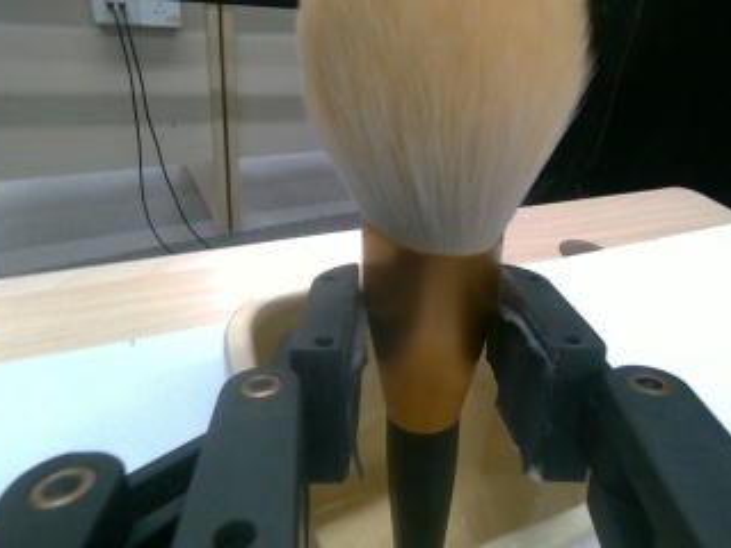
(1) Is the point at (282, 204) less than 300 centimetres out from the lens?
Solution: Yes
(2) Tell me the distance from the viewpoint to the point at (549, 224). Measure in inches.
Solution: It's about 17.6 inches away.
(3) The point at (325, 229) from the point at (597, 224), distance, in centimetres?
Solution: Approximately 120.5 centimetres.
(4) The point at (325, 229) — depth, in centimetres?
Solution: Around 160.8 centimetres.
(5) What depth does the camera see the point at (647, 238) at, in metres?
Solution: About 0.445 metres.
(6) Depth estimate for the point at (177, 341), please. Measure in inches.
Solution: Maybe 10.2 inches.
